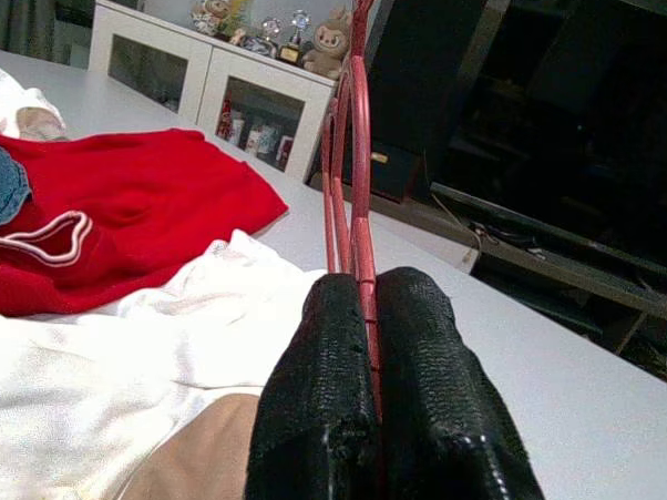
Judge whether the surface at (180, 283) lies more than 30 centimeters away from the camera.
Yes.
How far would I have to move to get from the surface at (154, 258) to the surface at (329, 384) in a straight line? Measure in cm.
34.1 centimeters.
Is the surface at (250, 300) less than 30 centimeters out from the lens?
No.
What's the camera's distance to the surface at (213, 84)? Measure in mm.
1322 millimeters.
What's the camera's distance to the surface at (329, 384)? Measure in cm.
6.1 centimeters.
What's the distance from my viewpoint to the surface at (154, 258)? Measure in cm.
36.8 centimeters.
